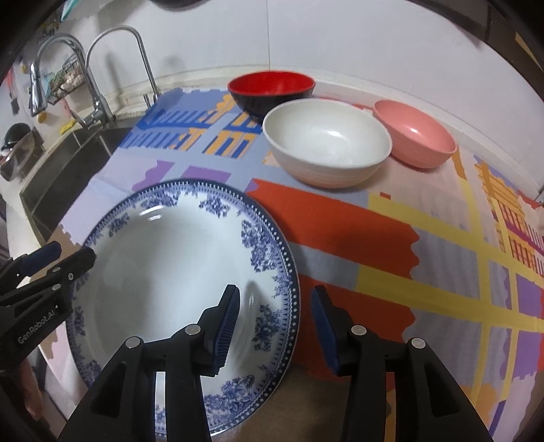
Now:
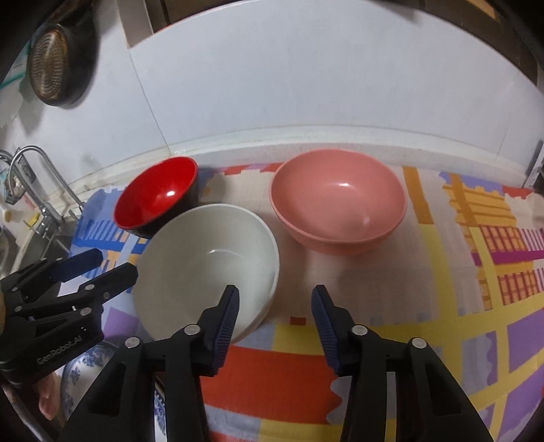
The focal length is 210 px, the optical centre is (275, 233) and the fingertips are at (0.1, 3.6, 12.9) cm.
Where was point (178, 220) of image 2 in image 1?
[303, 102]
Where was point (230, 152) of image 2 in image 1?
[327, 85]
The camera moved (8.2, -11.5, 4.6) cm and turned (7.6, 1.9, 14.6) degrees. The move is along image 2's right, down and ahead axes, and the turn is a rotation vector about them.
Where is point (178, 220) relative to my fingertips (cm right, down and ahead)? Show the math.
In image 1: (303, 102)
Lens distortion: too large to triangulate
Estimated depth ≈ 18.5 cm
Right of the camera ≈ -9.2 cm
Down from the camera ≈ -1.2 cm
Offset = (right, down, depth) - fingertips = (-9.2, -1.2, 18.5) - (0.1, 3.6, 12.9) = (-9.3, -4.8, 5.6) cm
If I closed now, would that point be between the fingertips? no
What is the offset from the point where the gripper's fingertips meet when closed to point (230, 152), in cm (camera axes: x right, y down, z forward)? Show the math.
In image 1: (327, 85)
Lens distortion: too large to triangulate
Estimated depth ≈ 28.0 cm
Right of the camera ≈ -6.4 cm
Down from the camera ≈ -11.7 cm
Offset = (right, down, depth) - fingertips = (-6.4, -11.7, 28.0) - (0.1, 3.6, 12.9) = (-6.5, -15.3, 15.1) cm
If I closed now, would that point be between the fingertips? no
